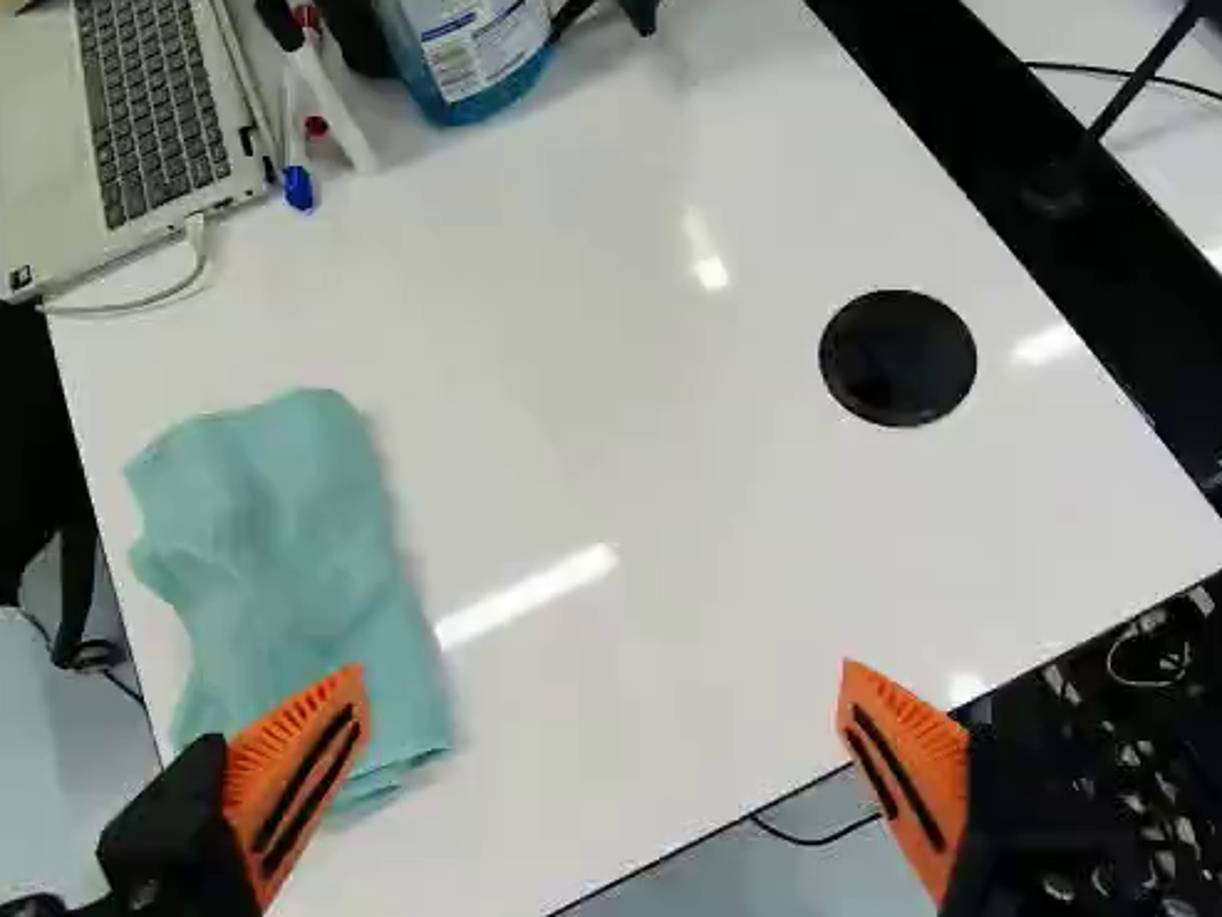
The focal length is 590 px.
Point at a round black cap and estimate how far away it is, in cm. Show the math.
Pixel: (898, 358)
Opposite edges: (819, 359), (975, 359)
Apparent span = 975 - 819 = 156 px
Actual span: about 8.8 cm
Distance = focal length * actual span / apparent span = 590 * 8.8 / 156 = 33.3 cm
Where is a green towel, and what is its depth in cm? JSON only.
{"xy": [291, 578], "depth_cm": 32.1}
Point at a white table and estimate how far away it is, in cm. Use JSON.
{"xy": [606, 400], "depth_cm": 36.1}
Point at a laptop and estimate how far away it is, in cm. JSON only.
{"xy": [147, 90], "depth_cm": 44.8}
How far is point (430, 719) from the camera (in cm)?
31.3
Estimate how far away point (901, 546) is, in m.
0.32
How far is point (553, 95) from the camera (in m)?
0.42
